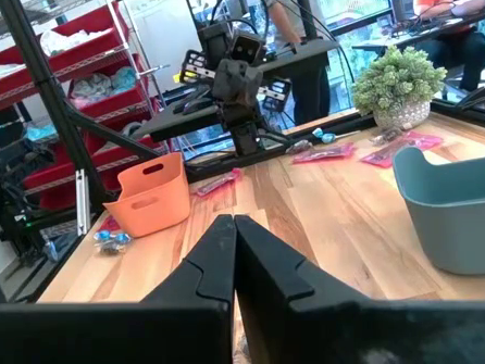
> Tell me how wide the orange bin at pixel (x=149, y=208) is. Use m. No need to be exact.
0.14 m
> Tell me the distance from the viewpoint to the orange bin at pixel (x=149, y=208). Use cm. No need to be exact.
58 cm
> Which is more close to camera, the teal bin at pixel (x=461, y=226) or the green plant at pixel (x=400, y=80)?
The teal bin
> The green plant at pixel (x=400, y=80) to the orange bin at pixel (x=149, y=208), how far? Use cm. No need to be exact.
47 cm
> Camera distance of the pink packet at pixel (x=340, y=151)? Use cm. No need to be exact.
64 cm
